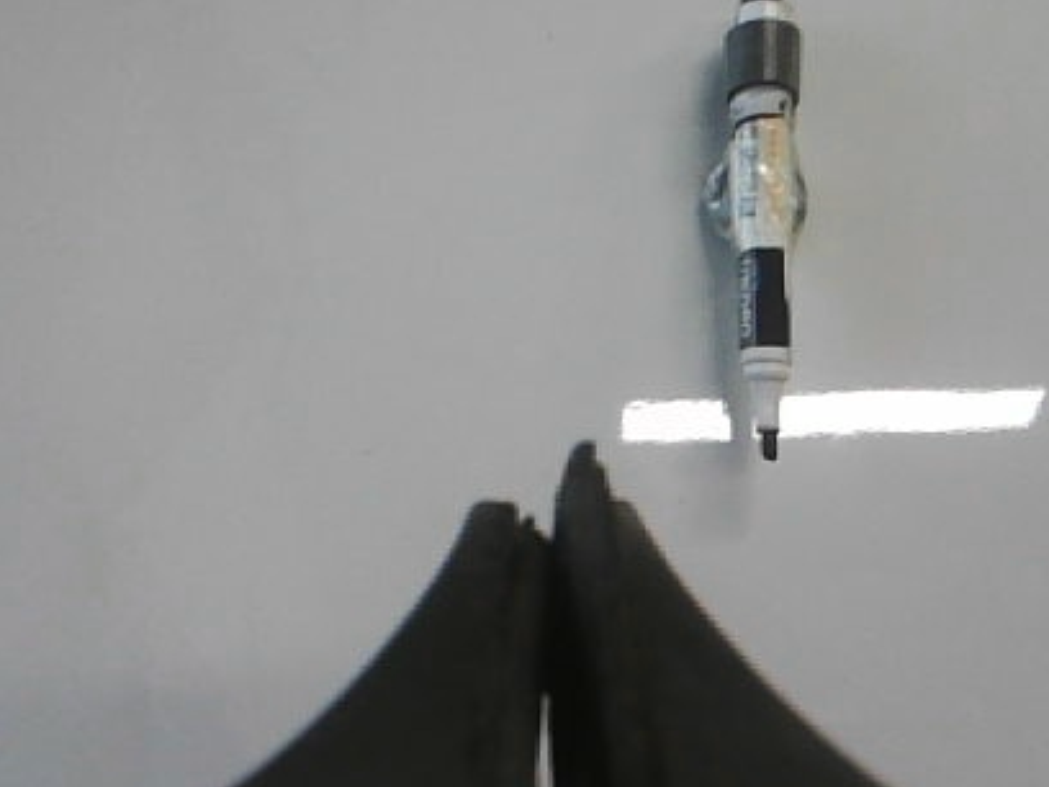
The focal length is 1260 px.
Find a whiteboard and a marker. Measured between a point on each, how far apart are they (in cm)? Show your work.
Whiteboard: at (119, 129), depth: about 38.5 cm
Marker: at (764, 222), depth: about 35.8 cm
Offset in the image plane: about 19.5 cm
Depth offset = 38.5 - 35.8 = 2.7 cm
Straight-line distance = sqrt(offset in the image plane^2 + depth offset^2) = sqrt(19.5^2 + 2.7^2) = 19.7 cm
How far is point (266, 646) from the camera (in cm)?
36.3
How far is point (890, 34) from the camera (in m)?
0.392
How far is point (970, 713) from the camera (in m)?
0.359
